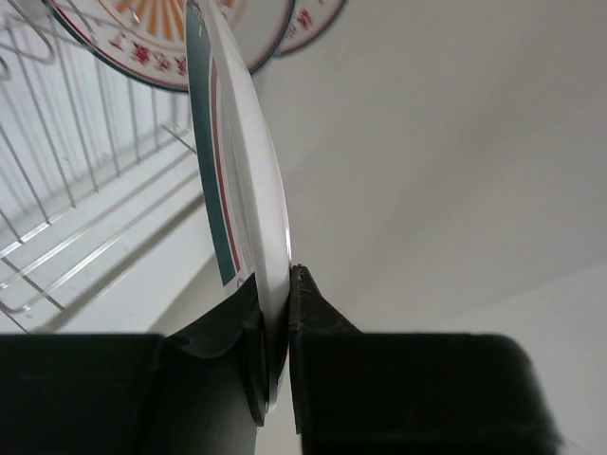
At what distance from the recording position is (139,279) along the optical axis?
0.685 m

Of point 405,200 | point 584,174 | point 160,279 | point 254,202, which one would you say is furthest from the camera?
point 160,279

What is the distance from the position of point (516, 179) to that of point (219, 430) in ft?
1.358

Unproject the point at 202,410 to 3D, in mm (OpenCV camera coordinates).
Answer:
(-13, 25, 52)

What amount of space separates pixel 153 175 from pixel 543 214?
1.602 feet

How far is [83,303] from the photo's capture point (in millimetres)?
566

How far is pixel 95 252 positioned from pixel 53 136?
213 mm

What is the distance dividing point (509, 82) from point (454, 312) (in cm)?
42.6

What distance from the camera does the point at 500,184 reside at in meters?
0.401

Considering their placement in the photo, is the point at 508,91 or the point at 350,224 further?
the point at 350,224

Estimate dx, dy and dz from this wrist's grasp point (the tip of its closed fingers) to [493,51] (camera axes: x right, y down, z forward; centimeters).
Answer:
(17.0, -16.7, 15.8)

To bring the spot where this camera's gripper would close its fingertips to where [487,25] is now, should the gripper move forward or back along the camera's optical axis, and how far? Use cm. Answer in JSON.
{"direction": "forward", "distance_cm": 14.6}

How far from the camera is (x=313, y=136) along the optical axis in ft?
1.763

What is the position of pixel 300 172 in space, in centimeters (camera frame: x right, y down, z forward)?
(0.6, -10.0, 62.9)

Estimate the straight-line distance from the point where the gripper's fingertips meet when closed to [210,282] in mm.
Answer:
927

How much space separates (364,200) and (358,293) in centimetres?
31.5

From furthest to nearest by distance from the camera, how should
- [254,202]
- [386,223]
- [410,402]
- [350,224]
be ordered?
[350,224], [386,223], [254,202], [410,402]

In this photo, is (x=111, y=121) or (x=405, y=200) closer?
(x=111, y=121)

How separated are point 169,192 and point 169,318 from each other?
0.487 metres

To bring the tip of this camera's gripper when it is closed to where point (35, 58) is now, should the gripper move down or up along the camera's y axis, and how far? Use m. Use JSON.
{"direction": "up", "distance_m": 0.152}

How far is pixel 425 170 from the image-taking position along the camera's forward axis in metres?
0.453

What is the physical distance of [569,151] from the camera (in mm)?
331

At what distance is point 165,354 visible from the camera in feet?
0.125

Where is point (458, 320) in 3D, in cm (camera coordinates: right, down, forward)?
(28.2, 15.6, 64.4)

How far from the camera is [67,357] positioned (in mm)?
33

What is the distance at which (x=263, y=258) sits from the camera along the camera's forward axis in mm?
107

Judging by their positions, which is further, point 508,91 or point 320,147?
point 320,147
